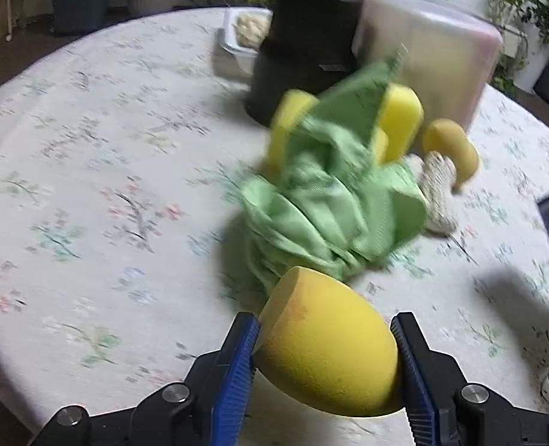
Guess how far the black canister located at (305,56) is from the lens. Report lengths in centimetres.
Roughly 24.9 cm from the viewpoint.
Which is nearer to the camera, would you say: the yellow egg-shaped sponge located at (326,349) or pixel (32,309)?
It's the yellow egg-shaped sponge located at (326,349).
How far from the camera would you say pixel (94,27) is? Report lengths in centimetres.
Somewhere near 163.7 cm.
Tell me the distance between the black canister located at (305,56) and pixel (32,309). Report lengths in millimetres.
The distance is about 238 mm.
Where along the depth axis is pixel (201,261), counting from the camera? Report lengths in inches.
The camera is 7.6 in from pixel (201,261).
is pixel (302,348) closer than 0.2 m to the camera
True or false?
True
